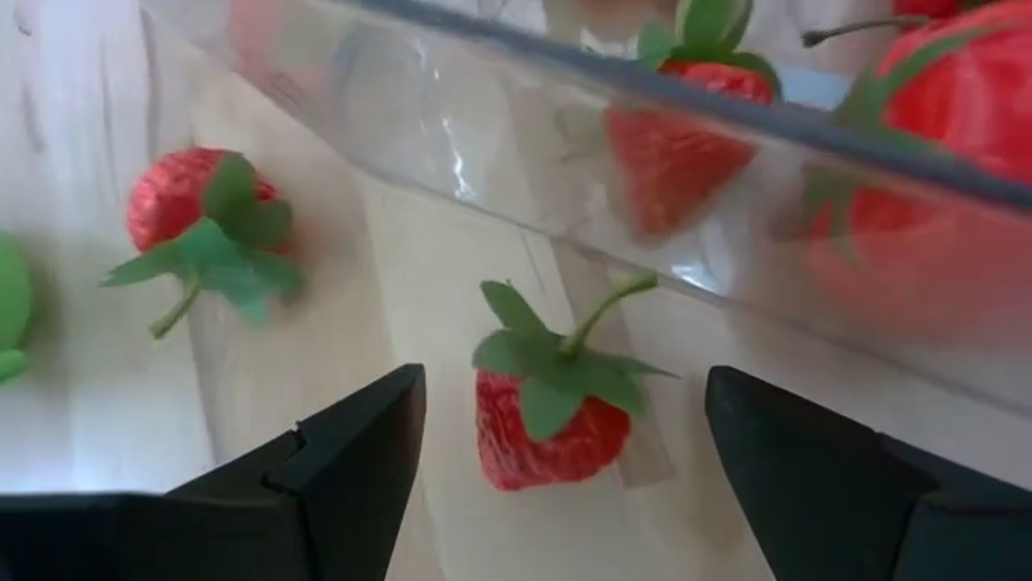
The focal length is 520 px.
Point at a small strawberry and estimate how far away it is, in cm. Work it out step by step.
Pixel: (557, 389)
Edges: (476, 387), (632, 377)
Apparent size = √((632 - 476)² + (387 - 377)²) = 156 px
Real size ≈ 2.9 cm
Depth = focal length · real size / apparent size = 520 · 2.9 / 156 = 9.7 cm
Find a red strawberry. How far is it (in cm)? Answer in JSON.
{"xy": [679, 158], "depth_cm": 10.8}
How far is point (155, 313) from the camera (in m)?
0.137
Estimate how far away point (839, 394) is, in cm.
11.4
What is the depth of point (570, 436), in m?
0.091
